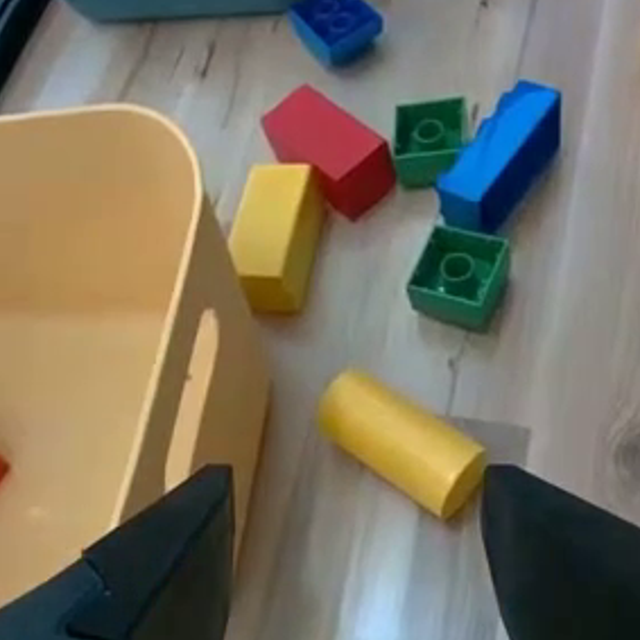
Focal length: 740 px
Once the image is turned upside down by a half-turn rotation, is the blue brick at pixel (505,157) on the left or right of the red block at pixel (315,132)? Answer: left
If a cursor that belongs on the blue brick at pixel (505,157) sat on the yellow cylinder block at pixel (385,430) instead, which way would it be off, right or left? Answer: left
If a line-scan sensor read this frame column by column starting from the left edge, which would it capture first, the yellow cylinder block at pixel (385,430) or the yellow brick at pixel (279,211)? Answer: the yellow brick
